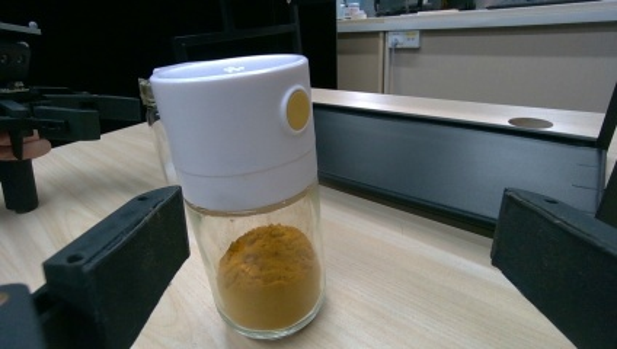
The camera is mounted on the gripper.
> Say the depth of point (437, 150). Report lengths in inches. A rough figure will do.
13 in
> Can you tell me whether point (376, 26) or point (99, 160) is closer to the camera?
point (99, 160)
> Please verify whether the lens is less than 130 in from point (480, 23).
yes
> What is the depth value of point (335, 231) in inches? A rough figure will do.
9 in
